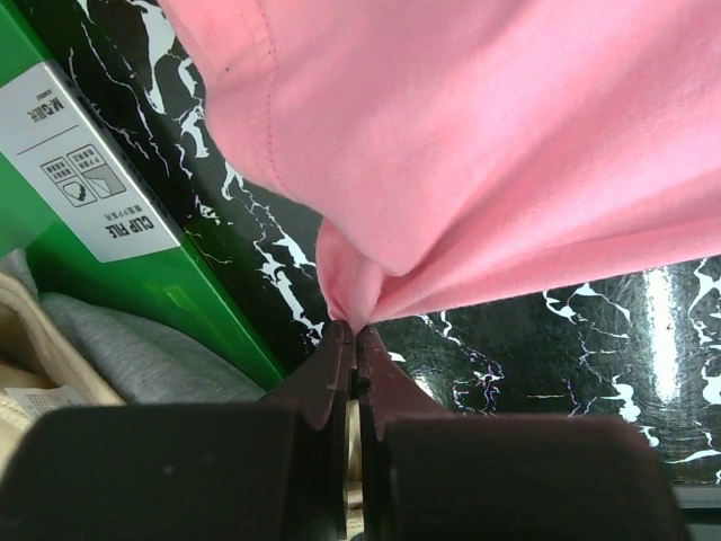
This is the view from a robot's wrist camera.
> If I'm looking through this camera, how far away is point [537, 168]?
13.1 centimetres
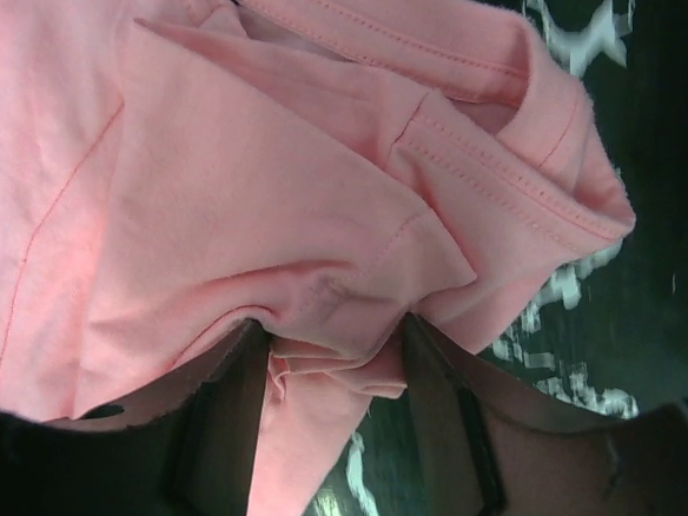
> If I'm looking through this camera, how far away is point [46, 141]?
13.8 centimetres
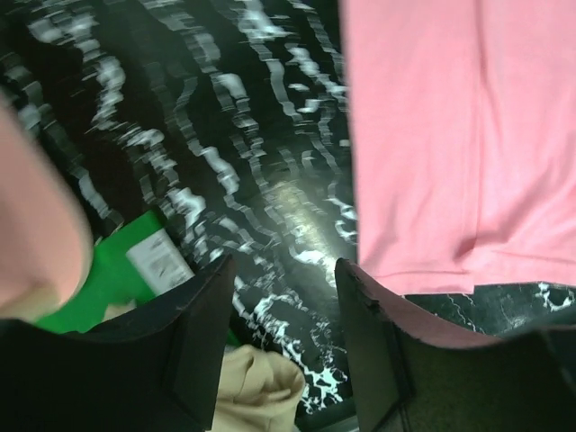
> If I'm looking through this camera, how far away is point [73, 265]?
37.6 centimetres
